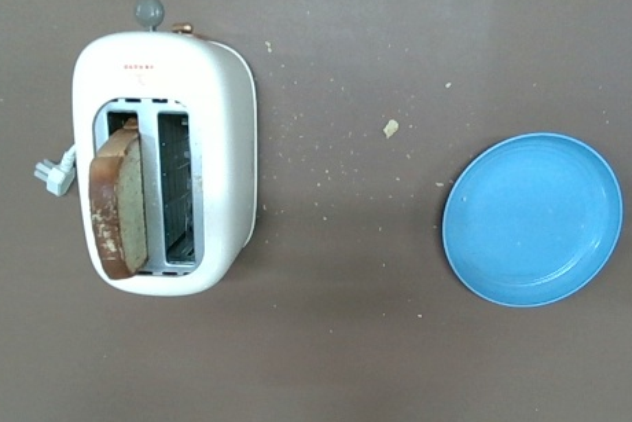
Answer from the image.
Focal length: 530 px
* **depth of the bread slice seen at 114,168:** 37.9 centimetres
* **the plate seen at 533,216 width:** 19.5 centimetres
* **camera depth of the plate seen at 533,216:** 60.3 centimetres
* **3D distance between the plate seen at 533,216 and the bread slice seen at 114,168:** 45.1 centimetres
